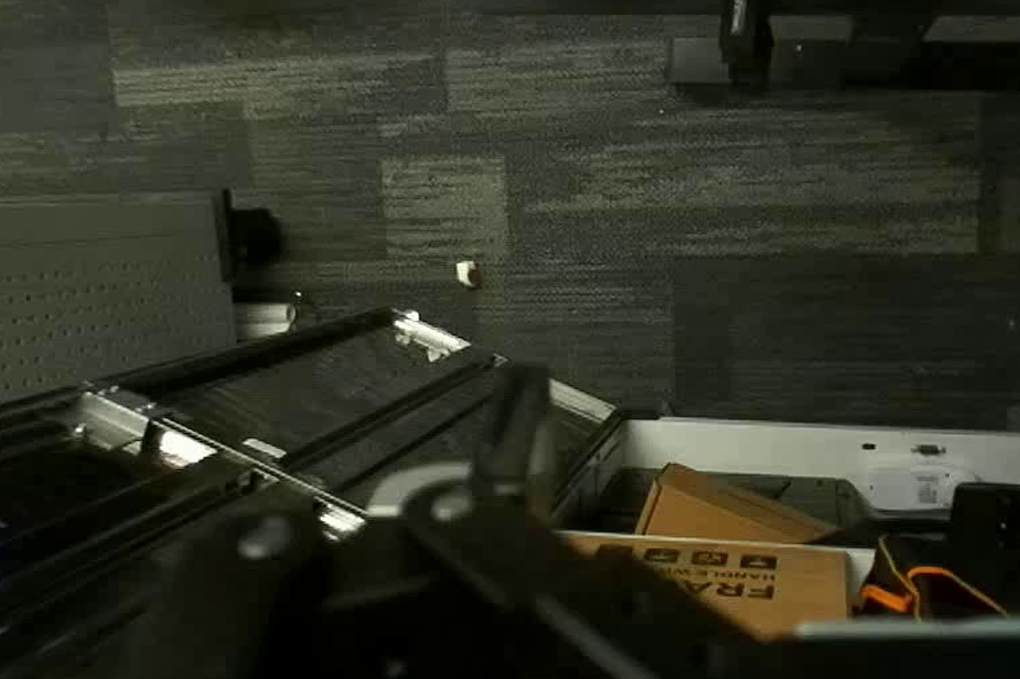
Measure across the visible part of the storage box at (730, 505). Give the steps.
Actual span ≈ 19.0 cm
Opposite edges: (647, 498), (803, 512)
Span in the image = sqrt((803 - 647)^2 + (512 - 498)^2) = 157 px
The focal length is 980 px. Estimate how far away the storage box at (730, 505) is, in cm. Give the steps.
Distance from the camera = focal length * actual span / span in the image = 980 * 19.0 / 157 = 118.6 cm
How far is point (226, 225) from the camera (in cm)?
151.2
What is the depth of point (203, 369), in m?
1.013
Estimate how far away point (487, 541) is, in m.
0.107
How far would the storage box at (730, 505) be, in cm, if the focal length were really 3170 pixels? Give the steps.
Distance from the camera = focal length * actual span / span in the image = 3170 * 19.0 / 157 = 383.6 cm
